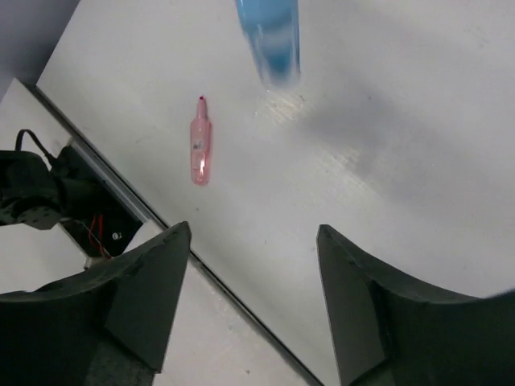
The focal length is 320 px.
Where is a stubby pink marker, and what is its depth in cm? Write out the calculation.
Pixel: (201, 125)
Edge pixels: (200, 96), (200, 184)
Apparent span = 184 - 96 = 88 px
Actual span ~ 11.7 cm
Depth = focal length * actual span / apparent span = 320 * 11.7 / 88 = 42.5 cm
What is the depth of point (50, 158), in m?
0.499
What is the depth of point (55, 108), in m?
0.534
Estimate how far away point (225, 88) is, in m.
0.412
